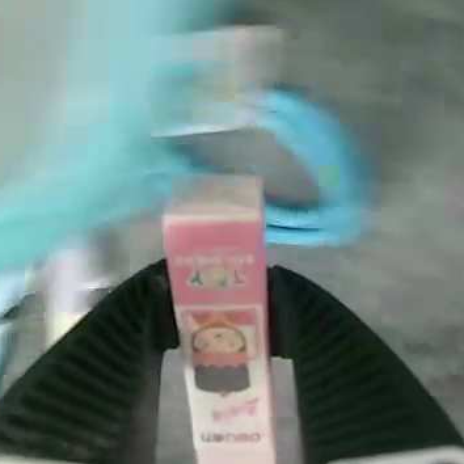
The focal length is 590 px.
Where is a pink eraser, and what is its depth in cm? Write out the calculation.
Location: (215, 355)
Endpoints: (178, 332), (268, 324)
Apparent span = √((268 - 178)² + (332 - 324)²) = 90 px
Actual span ≈ 1.9 cm
Distance from the camera = focal length · actual span / apparent span = 590 · 1.9 / 90 = 12.5 cm
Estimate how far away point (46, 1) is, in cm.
16.2
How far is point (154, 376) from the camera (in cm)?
10.4
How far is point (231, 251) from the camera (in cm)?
11.3
